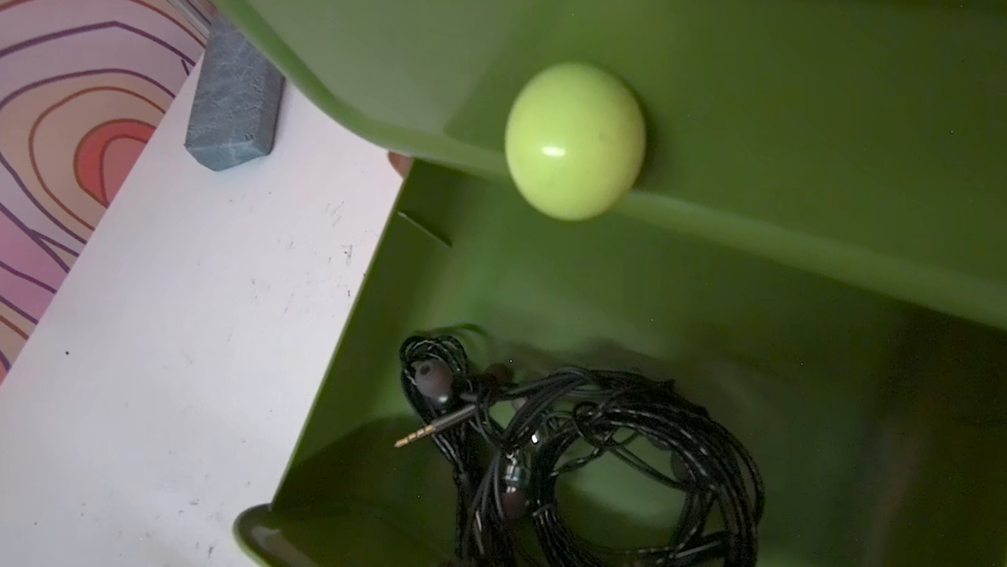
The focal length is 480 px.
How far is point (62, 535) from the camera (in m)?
0.341
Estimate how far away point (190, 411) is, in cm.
34.5
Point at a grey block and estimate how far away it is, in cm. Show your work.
Location: (233, 115)
Endpoints: (196, 88), (278, 106)
Apparent span = sqrt((278 - 196)^2 + (106 - 88)^2) = 84 px
True span: about 7.4 cm
Depth = focal length * true span / apparent span = 480 * 7.4 / 84 = 42.3 cm
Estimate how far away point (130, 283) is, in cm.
41.5
